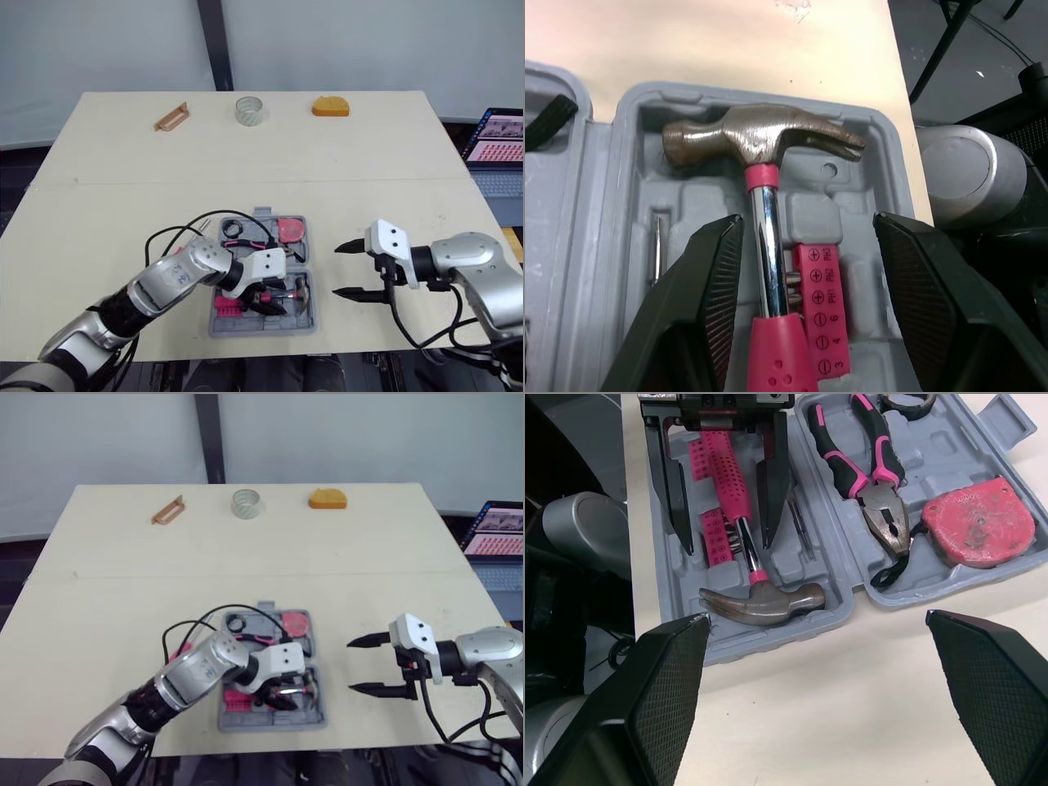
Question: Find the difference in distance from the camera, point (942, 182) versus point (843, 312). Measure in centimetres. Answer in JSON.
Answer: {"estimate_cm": 14.8}

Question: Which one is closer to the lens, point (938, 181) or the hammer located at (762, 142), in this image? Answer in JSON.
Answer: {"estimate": "hammer located at (762, 142)"}

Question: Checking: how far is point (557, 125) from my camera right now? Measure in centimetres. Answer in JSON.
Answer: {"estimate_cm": 11.3}

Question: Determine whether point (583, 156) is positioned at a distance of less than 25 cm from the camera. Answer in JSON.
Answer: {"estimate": true}

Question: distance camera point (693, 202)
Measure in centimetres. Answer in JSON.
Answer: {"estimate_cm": 11.8}

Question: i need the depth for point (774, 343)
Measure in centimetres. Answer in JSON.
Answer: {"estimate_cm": 9.9}

